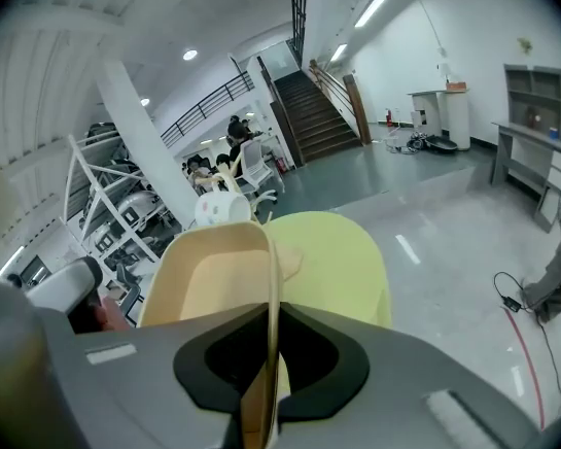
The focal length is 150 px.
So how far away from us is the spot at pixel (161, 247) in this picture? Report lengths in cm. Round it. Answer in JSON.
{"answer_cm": 133}
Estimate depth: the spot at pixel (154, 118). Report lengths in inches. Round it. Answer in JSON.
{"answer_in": 206}
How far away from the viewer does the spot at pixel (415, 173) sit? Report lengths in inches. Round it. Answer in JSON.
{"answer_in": 49}
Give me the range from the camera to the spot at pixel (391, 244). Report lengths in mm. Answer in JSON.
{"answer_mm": 1018}
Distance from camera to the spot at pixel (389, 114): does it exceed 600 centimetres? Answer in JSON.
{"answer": false}
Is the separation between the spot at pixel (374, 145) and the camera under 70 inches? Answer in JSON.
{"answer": false}
